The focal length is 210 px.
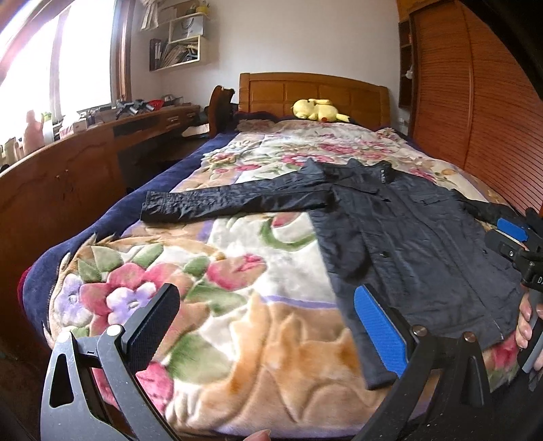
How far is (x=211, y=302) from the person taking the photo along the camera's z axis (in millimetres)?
212

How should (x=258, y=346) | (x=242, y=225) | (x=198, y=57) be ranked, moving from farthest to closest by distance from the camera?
1. (x=198, y=57)
2. (x=242, y=225)
3. (x=258, y=346)

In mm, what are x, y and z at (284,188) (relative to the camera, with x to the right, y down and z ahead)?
(39, -86, 453)

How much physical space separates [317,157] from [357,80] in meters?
1.39

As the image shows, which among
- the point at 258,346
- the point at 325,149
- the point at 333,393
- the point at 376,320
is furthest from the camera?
the point at 325,149

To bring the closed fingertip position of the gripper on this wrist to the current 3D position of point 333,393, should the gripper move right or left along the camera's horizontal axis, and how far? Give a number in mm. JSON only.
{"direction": "right", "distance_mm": 51}

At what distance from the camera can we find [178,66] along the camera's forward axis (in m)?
1.36

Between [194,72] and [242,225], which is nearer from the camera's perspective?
[242,225]

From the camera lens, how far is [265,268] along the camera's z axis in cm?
26.8

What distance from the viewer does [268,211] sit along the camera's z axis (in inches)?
15.60

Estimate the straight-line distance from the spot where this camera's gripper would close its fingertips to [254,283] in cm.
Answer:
11.5

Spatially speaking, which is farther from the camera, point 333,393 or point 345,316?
point 345,316

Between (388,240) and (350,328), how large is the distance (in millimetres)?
200

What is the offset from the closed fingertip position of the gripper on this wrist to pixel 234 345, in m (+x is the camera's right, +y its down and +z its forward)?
(-0.029, 0.072, 0.035)

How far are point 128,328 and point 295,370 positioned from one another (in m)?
0.13

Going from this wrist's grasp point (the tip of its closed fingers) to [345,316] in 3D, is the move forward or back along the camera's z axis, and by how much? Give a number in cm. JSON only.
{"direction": "forward", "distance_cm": 5.0}

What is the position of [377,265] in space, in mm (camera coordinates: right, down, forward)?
(155, 53, 259)

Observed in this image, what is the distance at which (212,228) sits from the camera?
1.157ft

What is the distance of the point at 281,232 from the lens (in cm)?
34.4

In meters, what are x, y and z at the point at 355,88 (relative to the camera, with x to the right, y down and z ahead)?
(0.792, -1.240, 1.422)

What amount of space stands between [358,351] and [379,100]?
2046mm

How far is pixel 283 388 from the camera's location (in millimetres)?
124

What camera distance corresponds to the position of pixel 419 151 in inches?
41.77

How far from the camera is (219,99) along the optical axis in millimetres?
1011

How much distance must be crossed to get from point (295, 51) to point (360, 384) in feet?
6.87

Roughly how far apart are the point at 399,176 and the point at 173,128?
4.736ft

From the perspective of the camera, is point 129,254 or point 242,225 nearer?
point 129,254
